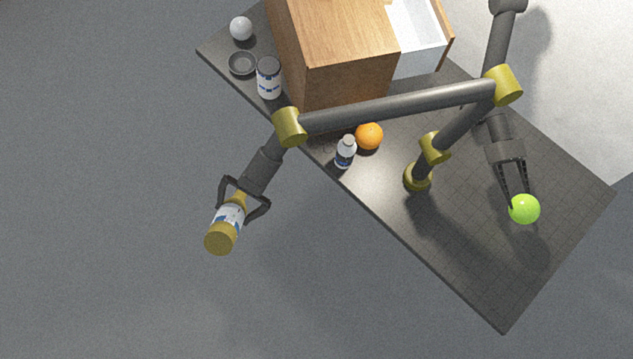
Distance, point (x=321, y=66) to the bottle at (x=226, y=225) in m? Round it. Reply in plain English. In the real scene, point (x=321, y=66) and the bottle at (x=226, y=225) are separated by 0.4 m, point to point.
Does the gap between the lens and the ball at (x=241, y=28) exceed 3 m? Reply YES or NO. NO.
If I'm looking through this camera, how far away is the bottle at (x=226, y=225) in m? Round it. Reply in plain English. The z-distance from the camera to the bottle at (x=226, y=225) is 1.1 m.
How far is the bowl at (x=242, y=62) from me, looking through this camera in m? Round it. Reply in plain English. The bowl at (x=242, y=62) appears at a camera distance of 1.5 m.
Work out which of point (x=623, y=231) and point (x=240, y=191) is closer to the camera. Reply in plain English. Depth-wise, of point (x=623, y=231) and point (x=240, y=191), the nearer is point (x=240, y=191).
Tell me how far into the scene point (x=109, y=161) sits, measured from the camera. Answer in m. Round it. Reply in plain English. From the lens, point (x=109, y=161) is about 2.3 m away.
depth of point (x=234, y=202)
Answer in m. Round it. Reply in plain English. The depth at point (x=234, y=202) is 1.1 m.
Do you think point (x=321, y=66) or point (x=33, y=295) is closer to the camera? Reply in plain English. Of point (x=321, y=66) and point (x=33, y=295), the lower depth value goes to point (x=321, y=66).
